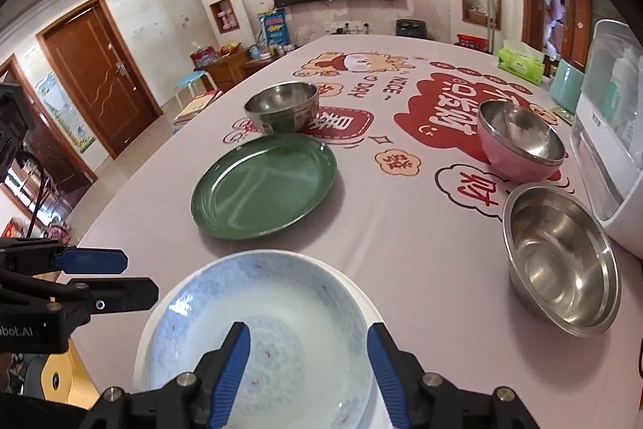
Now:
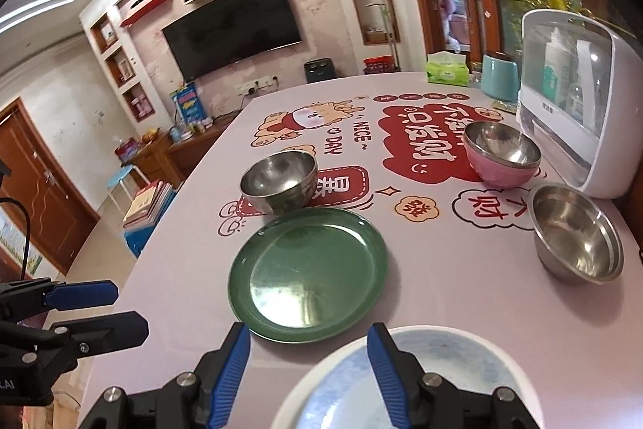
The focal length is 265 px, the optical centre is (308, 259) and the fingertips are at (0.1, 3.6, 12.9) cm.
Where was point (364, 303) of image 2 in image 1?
[283, 223]
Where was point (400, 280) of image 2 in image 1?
[336, 217]
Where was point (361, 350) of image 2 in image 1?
[249, 256]
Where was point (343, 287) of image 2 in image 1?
[278, 206]
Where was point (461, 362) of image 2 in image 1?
[335, 315]
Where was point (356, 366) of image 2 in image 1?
[241, 269]
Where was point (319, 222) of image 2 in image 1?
[294, 148]
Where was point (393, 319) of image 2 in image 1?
[306, 248]
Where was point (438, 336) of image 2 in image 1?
[322, 274]
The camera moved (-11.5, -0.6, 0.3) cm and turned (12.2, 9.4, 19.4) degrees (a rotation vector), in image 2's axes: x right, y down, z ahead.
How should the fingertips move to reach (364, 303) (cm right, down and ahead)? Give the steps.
In image 1: (283, 223)
Lens distortion: small
With the camera's turn undone = (283, 223) rotated by (-12.2, -9.4, -19.4) degrees = (237, 297)
Parallax in x = 237 - 364 = -127 px
Pixels from centre = 237 - 308 = -71 px
Depth = (focal length * move right - pixels from centre * move ahead) / parallax = (265 * (-11.5) - (-71) * 0.3) / (-127) = (-3047.5 - (-21.3)) / (-127) = -3026.2 / (-127) = 23.8 cm
Right of the camera: about 5.2 cm
Down from the camera: about 4.1 cm
Offset = (right, down, depth) - fingertips = (5.2, 4.1, 23.8) - (0.1, 3.6, 12.9) = (5.1, 0.5, 10.9) cm
If I closed now, would that point be between the fingertips? no
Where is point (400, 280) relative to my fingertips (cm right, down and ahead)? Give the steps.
In image 1: (336, 217)
Lens distortion: small
With the camera's turn undone = (336, 217) rotated by (-12.2, -9.4, -19.4) degrees = (287, 273)
Parallax in x = 287 - 400 = -113 px
Pixels from centre = 287 - 308 = -21 px
Depth = (focal length * move right - pixels from centre * move ahead) / parallax = (265 * (-11.5) - (-21) * 0.3) / (-113) = (-3047.5 - (-6.3)) / (-113) = -3041.2 / (-113) = 26.9 cm
Right of the camera: about 9.7 cm
Down from the camera: about 2.2 cm
Offset = (right, down, depth) - fingertips = (9.7, 2.2, 26.9) - (0.1, 3.6, 12.9) = (9.6, -1.4, 14.0) cm
If I closed now, would that point be between the fingertips? no
